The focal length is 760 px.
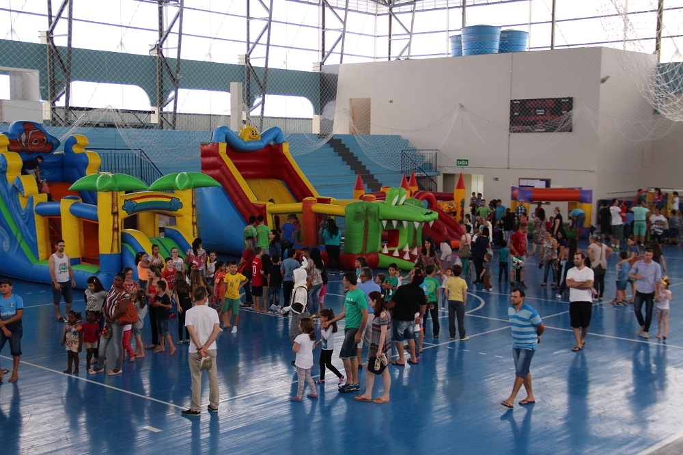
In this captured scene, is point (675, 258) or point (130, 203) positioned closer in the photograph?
point (130, 203)

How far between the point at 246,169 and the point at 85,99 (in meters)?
7.44

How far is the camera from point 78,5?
75.9 ft

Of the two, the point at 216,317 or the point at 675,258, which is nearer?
the point at 216,317

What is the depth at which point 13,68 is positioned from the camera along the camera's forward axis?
20125 mm

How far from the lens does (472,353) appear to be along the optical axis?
10.2 metres

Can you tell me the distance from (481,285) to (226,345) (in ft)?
21.3

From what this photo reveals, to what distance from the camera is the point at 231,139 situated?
18.6 m

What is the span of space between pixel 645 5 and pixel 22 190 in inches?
779

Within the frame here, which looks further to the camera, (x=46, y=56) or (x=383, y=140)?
(x=383, y=140)

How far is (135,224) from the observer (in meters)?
15.4

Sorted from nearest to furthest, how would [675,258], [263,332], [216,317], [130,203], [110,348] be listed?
[216,317], [110,348], [263,332], [130,203], [675,258]

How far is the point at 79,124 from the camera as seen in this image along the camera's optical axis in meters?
19.7

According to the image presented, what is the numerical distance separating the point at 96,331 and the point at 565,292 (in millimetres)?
9028

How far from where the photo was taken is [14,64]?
70.8 ft

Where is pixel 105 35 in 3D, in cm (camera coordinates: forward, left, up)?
(2397, 748, 609)

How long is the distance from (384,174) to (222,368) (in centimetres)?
1866

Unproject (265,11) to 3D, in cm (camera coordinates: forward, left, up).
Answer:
(2731, 275, 781)

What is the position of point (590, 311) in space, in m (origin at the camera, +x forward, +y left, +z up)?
(10.50, -3.46, -1.16)

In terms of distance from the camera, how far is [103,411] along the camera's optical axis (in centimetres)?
788

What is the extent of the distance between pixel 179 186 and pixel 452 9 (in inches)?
761

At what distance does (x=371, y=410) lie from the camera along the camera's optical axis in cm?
802

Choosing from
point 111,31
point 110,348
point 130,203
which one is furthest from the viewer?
point 111,31
